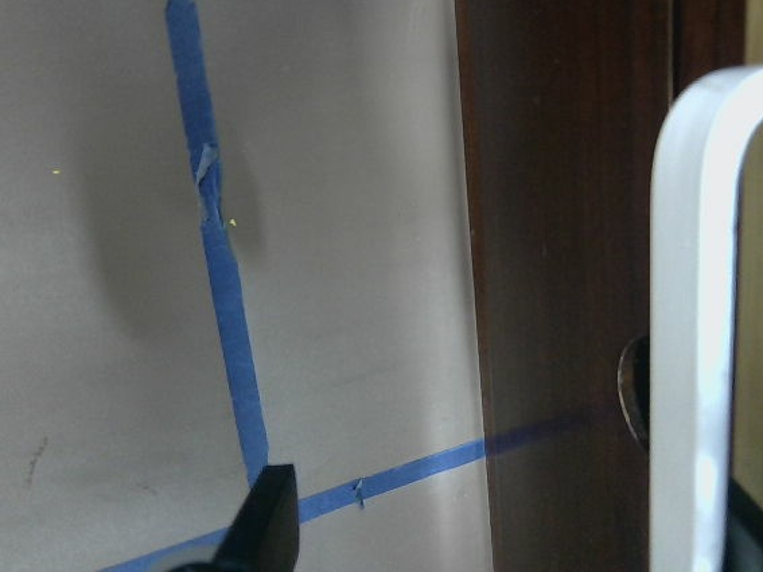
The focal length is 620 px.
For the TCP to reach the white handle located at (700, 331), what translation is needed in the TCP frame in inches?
1.4 in to the right / 1.9 in up / 1.6 in back
